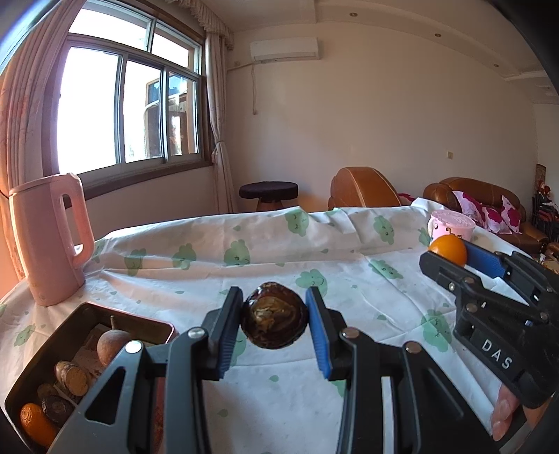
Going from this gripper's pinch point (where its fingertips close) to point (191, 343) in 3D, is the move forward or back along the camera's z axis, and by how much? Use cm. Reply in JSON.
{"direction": "back", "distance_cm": 6.2}

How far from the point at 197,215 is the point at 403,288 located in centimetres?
198.0

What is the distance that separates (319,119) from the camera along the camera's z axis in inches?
81.60

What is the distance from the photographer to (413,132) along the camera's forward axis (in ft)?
6.146

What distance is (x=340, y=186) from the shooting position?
166.6cm

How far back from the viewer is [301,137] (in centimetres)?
219.1

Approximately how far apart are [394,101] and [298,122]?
1194 mm

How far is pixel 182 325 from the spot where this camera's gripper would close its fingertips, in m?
0.150

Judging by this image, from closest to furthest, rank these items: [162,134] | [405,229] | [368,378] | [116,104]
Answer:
[368,378] → [405,229] → [116,104] → [162,134]

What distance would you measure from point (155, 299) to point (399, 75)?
294.9 cm

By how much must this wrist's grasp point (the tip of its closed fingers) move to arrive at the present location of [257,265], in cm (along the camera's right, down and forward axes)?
(-2.5, 0.7, 20.0)

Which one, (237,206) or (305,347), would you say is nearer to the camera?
(305,347)

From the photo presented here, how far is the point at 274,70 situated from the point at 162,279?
261.2cm

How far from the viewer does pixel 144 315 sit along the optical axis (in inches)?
8.87

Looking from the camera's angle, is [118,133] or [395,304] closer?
[395,304]

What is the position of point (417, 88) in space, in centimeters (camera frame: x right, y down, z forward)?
(173.2, -180.9, 163.4)

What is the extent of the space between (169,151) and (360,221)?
1.728 m

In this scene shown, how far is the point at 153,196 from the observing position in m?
1.380

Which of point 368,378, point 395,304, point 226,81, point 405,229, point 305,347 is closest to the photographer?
point 368,378

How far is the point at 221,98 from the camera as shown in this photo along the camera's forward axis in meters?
1.884

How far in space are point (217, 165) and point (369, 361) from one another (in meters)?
2.331

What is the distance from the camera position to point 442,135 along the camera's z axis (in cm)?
177.5

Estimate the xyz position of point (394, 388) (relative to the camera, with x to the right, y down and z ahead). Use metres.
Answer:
(0.045, 0.055, 0.055)

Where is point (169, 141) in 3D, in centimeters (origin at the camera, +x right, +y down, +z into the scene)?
(-89.3, -84.1, 154.3)

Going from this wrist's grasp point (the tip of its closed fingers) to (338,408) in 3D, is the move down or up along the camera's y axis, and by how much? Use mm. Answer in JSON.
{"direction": "down", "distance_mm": 100}

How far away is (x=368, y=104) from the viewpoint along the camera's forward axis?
1.886m
